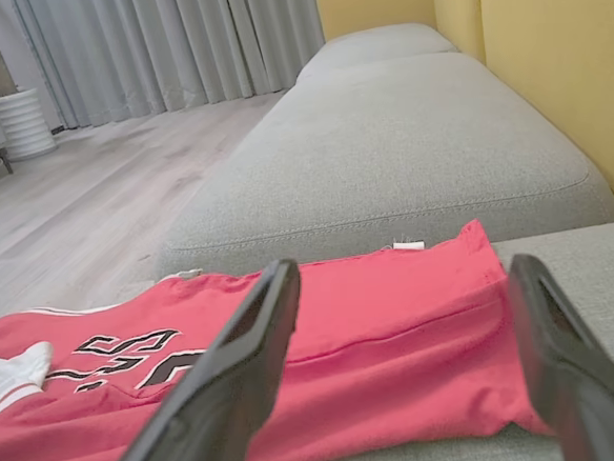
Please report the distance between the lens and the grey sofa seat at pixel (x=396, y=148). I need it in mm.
661
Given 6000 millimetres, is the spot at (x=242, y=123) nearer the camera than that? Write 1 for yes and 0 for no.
1
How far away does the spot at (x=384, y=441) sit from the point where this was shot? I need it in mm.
214
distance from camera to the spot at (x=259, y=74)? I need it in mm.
3593
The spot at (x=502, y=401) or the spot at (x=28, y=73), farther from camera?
spot at (x=28, y=73)
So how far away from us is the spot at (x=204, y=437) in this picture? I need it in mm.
72
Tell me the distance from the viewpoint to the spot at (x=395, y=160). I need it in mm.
633
